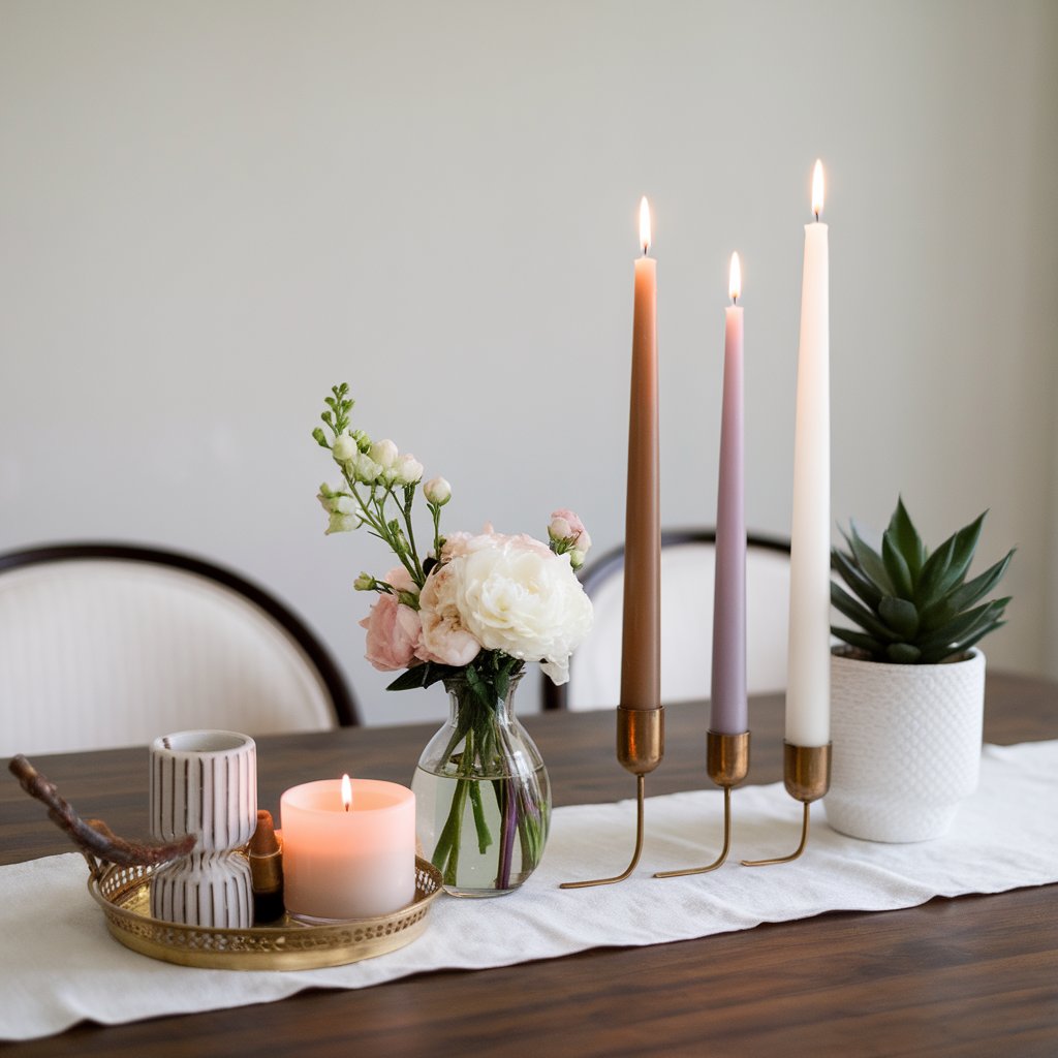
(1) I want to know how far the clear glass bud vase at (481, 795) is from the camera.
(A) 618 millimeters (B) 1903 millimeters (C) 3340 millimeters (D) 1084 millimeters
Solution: D
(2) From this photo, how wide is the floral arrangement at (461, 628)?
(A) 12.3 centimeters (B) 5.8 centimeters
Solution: A
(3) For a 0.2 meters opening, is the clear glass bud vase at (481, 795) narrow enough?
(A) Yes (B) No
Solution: A
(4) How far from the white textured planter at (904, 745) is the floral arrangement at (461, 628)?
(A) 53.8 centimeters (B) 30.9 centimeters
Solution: B
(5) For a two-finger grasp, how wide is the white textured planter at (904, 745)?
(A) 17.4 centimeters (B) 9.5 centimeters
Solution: B
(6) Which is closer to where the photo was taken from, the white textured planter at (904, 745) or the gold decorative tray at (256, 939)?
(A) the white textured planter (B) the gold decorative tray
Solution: B
